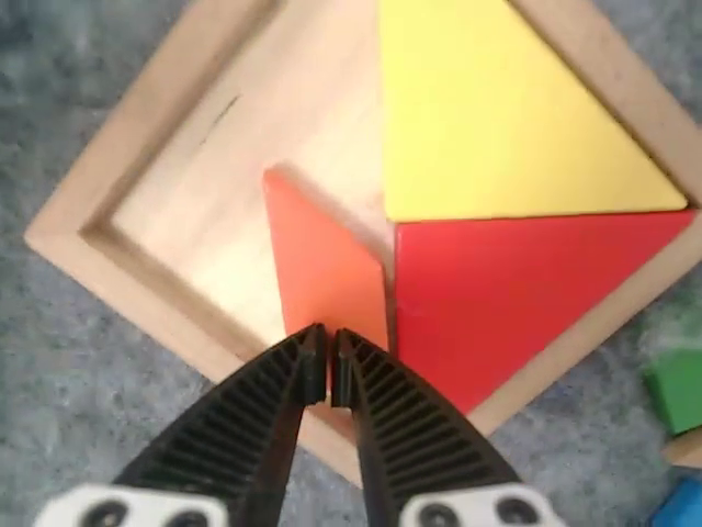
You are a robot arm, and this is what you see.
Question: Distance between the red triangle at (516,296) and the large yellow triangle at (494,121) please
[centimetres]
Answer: Straight line: 4.2 cm.

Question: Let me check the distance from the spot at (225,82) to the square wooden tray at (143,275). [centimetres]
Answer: Looks like 5.0 cm.

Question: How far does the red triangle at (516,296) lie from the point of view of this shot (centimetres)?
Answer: Estimated at 12.0 cm.

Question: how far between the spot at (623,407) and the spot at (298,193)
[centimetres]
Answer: They're about 10.9 cm apart.

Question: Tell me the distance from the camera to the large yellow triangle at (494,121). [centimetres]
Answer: That's 11.0 cm.

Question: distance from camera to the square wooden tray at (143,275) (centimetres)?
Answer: Roughly 12.3 cm.

